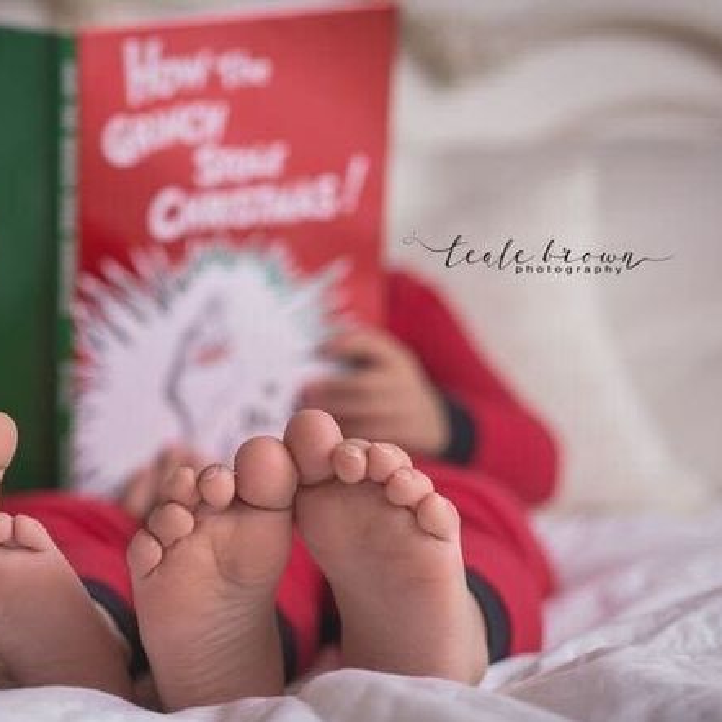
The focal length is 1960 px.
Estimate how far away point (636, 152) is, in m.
1.444
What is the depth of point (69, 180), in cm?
115.0
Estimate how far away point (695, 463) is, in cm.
140.3
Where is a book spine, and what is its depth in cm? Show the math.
Pixel: (66, 247)
Opposite edges: (62, 485), (69, 38)
Span in the image = √((69 − 62)² + (485 − 38)²) = 447 px
Real span ≈ 26.3 cm
Distance from the camera = focal length × real span / span in the image = 1960 × 26.3 / 447 = 115.3 cm
